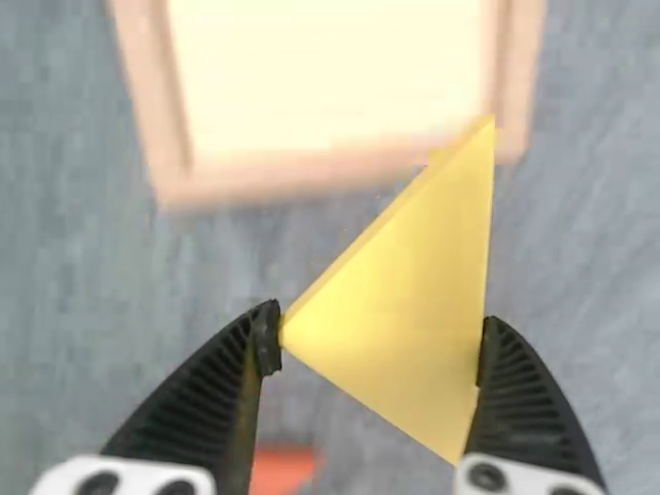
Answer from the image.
is the spot at pixel (198,117) closer than 9 inches to the camera
Return a boolean.
True
nearer the camera? the spot at pixel (144,342) or the yellow triangle near (413,289)
The yellow triangle near (413,289)
distance from the spot at pixel (144,342) to the yellow triangle near (413,289)?
~4 inches
Does the spot at pixel (54,300) appear closer to the camera than the spot at pixel (485,469) in this picture? Return a boolean.
False
The spot at pixel (426,207) closer than 2.6 inches to the lens? Return a boolean.
False
For this image, determine the depth of the spot at pixel (263,230).
~7 inches
